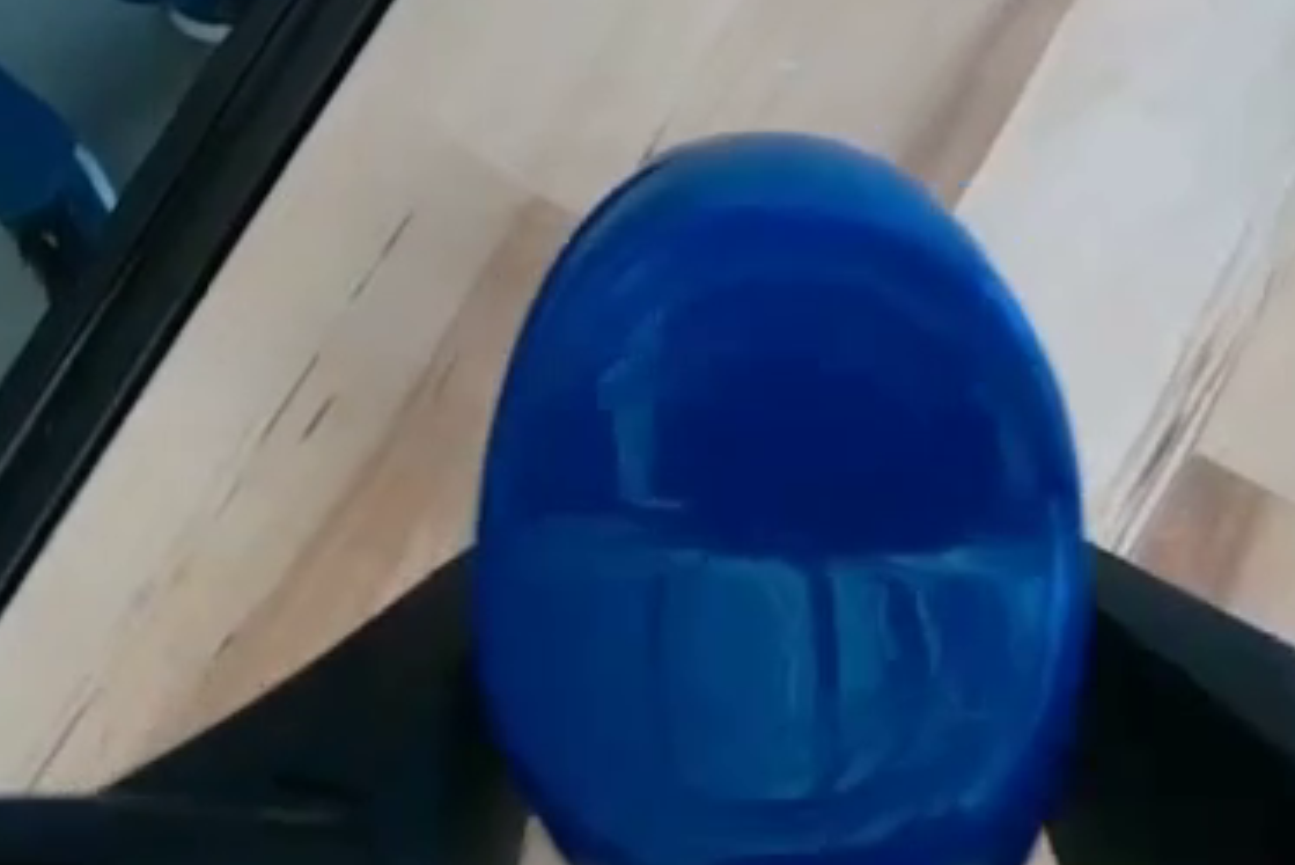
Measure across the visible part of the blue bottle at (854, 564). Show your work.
Actual span ≈ 4.2 cm
Endpoints: (477, 564), (1084, 564)
Apparent span = 1084 - 477 = 607 px
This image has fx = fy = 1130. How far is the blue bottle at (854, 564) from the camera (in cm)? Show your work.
Distance = focal length * actual span / apparent span = 1130 * 4.2 / 607 = 7.8 cm
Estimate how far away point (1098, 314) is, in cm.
15.4
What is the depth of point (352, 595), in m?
0.161
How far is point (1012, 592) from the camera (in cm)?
7.6
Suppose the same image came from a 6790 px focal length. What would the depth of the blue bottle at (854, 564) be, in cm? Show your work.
Distance = focal length * actual span / apparent span = 6790 * 4.2 / 607 = 47.0 cm
